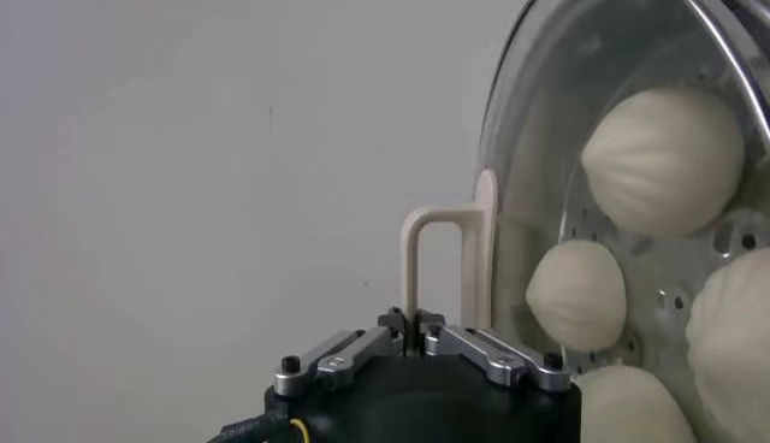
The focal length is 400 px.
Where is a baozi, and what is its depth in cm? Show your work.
Location: (662, 159)
Edge pixels: (640, 93), (692, 230)
Size in the image = √((692 - 640)² + (230 - 93)²) = 147 px
True size ≈ 7.4 cm
Distance from the camera = focal length × true size / size in the image = 400 × 7.4 / 147 = 20.1 cm
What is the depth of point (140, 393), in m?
0.541
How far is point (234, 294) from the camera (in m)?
0.533
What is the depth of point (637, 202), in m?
0.200
